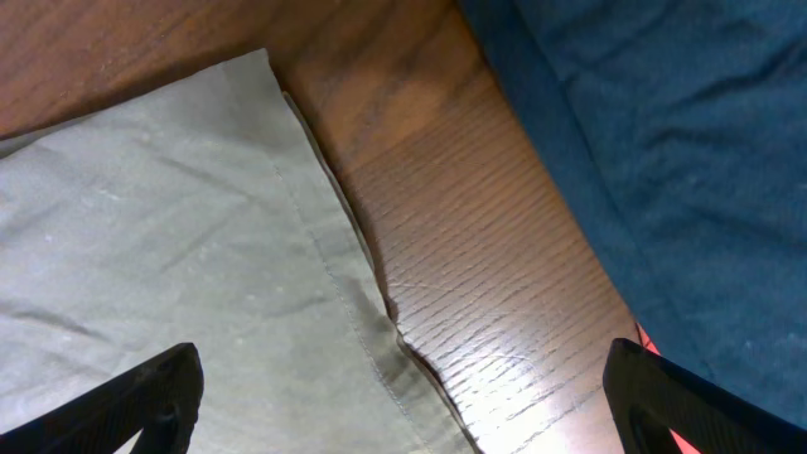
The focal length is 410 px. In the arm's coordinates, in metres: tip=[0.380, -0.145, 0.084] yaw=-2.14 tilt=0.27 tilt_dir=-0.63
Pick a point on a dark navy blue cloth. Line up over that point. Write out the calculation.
Dark navy blue cloth: pixel (653, 86)
Where the gripper would land: (397, 268)
Offset right in the image ≈ 0.101 m
Offset up in the image ≈ 0.078 m
Image right, in the arm's axes = (cos(yaw), sin(yaw)) = (cos(-2.14), sin(-2.14)) = (-0.539, -0.842)
Image up, in the arm's axes = (-sin(yaw), cos(yaw)) = (0.842, -0.539)
Move = offset right × image right + offset up × image up = 0.101 × (-0.539, -0.842) + 0.078 × (0.842, -0.539) = (0.011, -0.127) m
Goal = tip + move = (0.380, -0.145) + (0.011, -0.127) = (0.391, -0.272) m
Distance to move = √(0.011² + (-0.127)²) = 0.127 m
Lined up before moving (within 0.02 m)? 0.127 ≥ 0.02, so no
